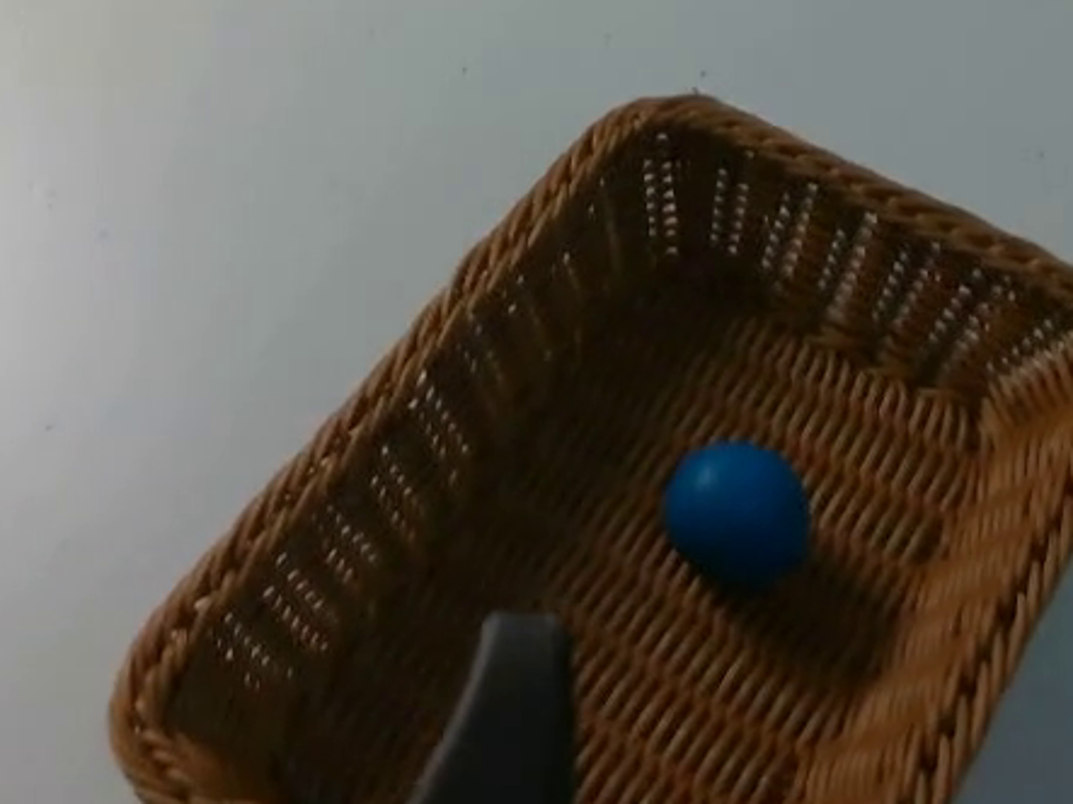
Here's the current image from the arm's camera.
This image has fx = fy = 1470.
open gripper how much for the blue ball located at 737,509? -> Roughly 4.4 centimeters
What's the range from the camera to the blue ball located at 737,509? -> Roughly 45.2 centimeters
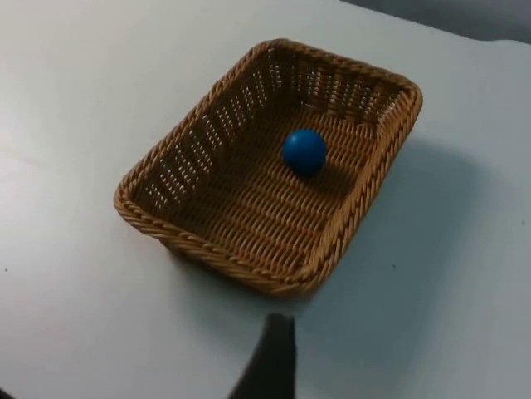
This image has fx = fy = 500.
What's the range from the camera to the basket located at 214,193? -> Roughly 51.6 centimeters
